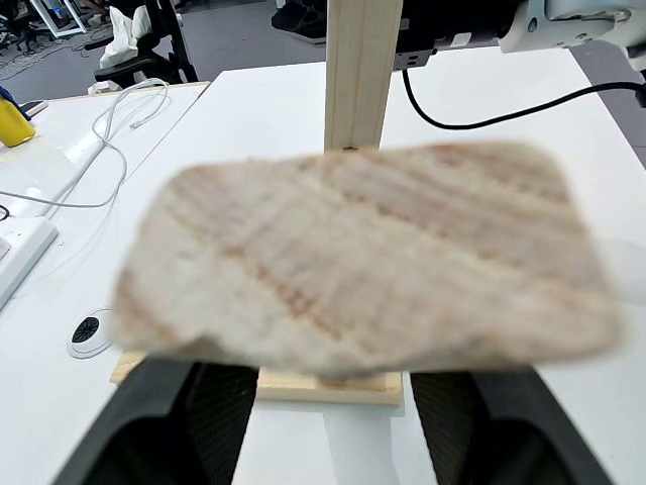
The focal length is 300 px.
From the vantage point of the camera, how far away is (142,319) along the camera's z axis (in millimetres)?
60

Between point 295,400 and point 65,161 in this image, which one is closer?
point 295,400

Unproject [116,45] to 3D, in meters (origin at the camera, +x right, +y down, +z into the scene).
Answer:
(-0.826, -0.851, 1.183)

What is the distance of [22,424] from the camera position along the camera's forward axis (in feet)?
0.881

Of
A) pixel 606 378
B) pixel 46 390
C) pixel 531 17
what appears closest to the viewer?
pixel 531 17

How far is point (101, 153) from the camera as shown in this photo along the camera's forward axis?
1.834 ft

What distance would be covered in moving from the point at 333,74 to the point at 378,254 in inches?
4.74

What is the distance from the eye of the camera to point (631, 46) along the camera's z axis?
195 millimetres

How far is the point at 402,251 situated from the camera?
0.065 metres

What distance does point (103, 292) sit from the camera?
0.349m

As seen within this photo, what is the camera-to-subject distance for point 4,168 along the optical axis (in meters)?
0.593

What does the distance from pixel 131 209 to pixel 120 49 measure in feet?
3.870

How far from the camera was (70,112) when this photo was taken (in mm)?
703

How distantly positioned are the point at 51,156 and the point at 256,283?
769mm

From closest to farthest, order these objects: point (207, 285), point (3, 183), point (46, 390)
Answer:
point (207, 285) → point (46, 390) → point (3, 183)

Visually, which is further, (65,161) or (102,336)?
(65,161)

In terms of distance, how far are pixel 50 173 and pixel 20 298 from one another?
0.978ft

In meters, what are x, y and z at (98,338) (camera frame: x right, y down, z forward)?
(-0.233, 0.074, 0.309)

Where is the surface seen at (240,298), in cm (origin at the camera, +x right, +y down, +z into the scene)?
(-1.7, 0.6, 5.9)

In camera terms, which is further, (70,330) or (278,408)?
(70,330)

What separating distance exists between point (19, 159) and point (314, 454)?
799 millimetres

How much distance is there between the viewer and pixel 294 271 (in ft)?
0.201
